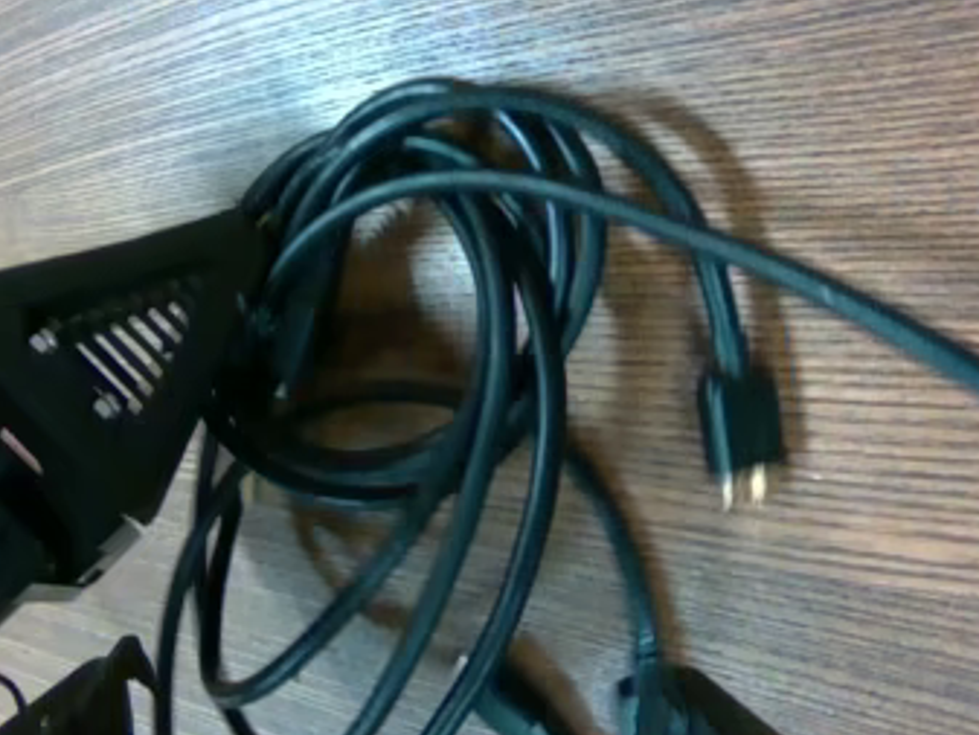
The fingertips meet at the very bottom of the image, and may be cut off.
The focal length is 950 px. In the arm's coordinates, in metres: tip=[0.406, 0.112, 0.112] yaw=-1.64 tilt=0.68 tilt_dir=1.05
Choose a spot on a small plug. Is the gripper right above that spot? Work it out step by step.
Small plug: at (739, 399)
Where the gripper would land: (742, 472)
Error right in the picture ≈ -0.002 m
Error up in the picture ≈ 0.014 m
Picture right, in the arm's axes = (cos(yaw), sin(yaw)) = (cos(-1.64), sin(-1.64)) = (-0.069, -0.998)
Picture up, in the arm's axes = (-sin(yaw), cos(yaw)) = (0.998, -0.069)
Move = error right × picture right + error up × picture up = -0.002 × (-0.069, -0.998) + 0.014 × (0.998, -0.069) = (0.014, 0.001) m
Target = tip + move = (0.406, 0.112) + (0.014, 0.001) = (0.420, 0.113) m
Length of the move = √(0.014² + 0.001²) = 0.014 m
Lined up (within 0.02 m)? 0.014 < 0.02, so yes
